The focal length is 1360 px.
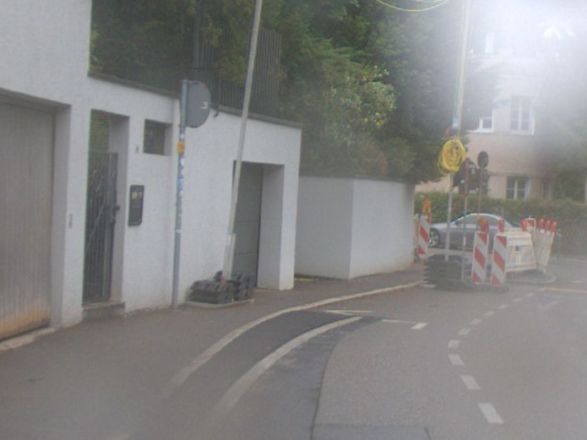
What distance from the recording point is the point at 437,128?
109 feet

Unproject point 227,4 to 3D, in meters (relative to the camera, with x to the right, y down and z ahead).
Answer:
(-0.97, -3.07, 20.49)

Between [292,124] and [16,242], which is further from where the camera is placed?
[292,124]

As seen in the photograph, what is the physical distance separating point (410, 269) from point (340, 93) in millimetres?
5996

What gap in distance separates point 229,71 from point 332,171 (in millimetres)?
7573

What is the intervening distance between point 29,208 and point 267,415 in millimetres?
4699

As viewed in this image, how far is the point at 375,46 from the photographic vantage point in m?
30.0

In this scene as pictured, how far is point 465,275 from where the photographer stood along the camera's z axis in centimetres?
2798

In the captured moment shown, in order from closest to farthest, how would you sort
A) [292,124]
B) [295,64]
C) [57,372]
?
[57,372] → [292,124] → [295,64]

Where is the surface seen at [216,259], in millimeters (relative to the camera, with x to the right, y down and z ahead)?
(-1143, 573, 20763)

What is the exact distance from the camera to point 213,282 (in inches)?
767

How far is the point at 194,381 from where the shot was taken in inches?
457

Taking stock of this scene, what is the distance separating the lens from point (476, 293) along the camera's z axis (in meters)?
26.7

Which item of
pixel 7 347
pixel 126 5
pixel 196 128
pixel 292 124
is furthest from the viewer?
pixel 292 124

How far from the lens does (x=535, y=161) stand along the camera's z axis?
182 ft

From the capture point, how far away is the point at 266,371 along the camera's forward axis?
1265 cm

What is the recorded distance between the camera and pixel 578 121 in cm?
5312

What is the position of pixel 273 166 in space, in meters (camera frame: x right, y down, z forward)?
(-0.34, -0.89, 23.97)

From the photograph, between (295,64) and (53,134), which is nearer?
(53,134)

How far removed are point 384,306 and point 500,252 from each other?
22.4ft

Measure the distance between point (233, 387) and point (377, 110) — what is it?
18060 millimetres

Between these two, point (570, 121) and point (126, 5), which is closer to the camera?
point (126, 5)

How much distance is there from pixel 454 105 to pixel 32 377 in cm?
2295
